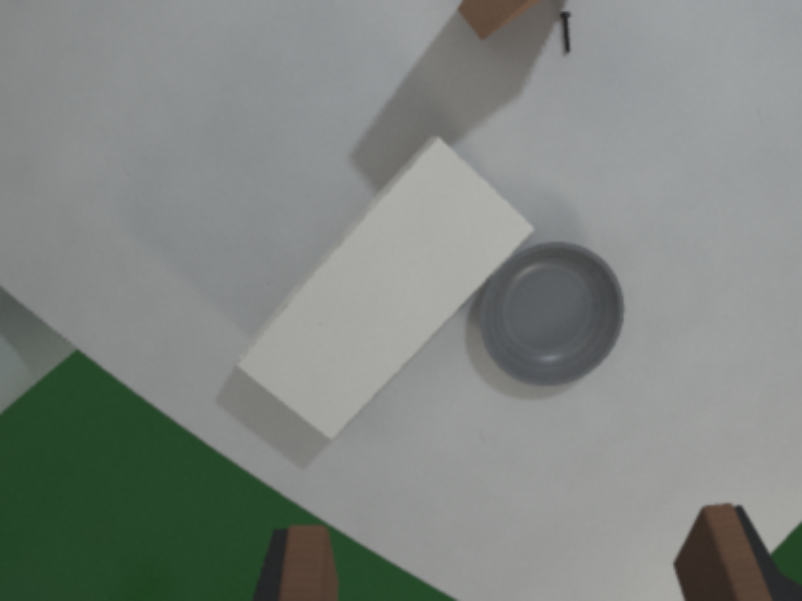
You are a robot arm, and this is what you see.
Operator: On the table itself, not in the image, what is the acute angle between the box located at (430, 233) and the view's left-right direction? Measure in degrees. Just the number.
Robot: 48
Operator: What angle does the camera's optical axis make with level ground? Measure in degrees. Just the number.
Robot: 75
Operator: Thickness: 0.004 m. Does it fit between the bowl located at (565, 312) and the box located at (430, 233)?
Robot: Yes
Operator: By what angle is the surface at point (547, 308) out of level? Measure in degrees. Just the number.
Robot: 0
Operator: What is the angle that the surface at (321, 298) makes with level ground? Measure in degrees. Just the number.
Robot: 0
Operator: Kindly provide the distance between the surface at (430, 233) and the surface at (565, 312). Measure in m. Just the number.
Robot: 0.102
